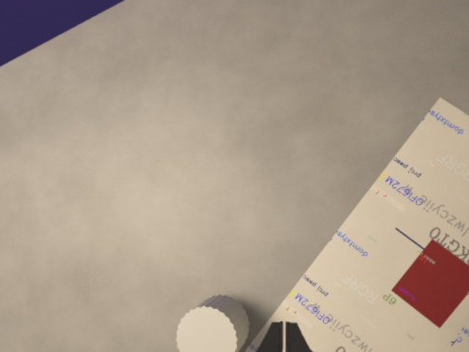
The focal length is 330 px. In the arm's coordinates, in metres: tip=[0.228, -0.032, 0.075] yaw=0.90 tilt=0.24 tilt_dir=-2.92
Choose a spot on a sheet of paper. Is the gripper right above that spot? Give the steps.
Sheet of paper: pixel (449, 278)
Where the gripper would land: (311, 271)
Error right in the image ≈ 0.090 m
Error up in the image ≈ 0.001 m
Image right, in the arm's axes = (cos(yaw), sin(yaw)) = (cos(0.90), sin(0.90)) = (0.622, 0.783)
Image up, in the arm's axes = (-sin(yaw), cos(yaw)) = (-0.783, 0.622)
Move = error right × image right + error up × image up = 0.090 × (0.622, 0.783) + 0.001 × (-0.783, 0.622) = (0.055, 0.071) m
Goal = tip + move = (0.228, -0.032) + (0.055, 0.071) = (0.283, 0.039) m
Length of the move = √(0.055² + 0.071²) = 0.090 m
Lined up (within 0.02 m)? 0.090 ≥ 0.02, so no
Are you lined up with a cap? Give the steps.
Cap: pixel (212, 333)
Where the gripper would land: (311, 271)
Error right in the image ≈ -0.061 m
Error up in the image ≈ -0.038 m
Image right, in the arm's axes = (cos(yaw), sin(yaw)) = (cos(0.90), sin(0.90)) = (0.622, 0.783)
Image up, in the arm's axes = (-sin(yaw), cos(yaw)) = (-0.783, 0.622)
Move = error right × image right + error up × image up = -0.061 × (0.622, 0.783) + (-0.038) × (-0.783, 0.622) = (-0.008, -0.071) m
Goal = tip + move = (0.228, -0.032) + (-0.008, -0.071) = (0.220, -0.103) m
Length of the move = √((-0.008)² + (-0.071)²) = 0.071 m
Lined up (within 0.02 m)? 0.071 ≥ 0.02, so no
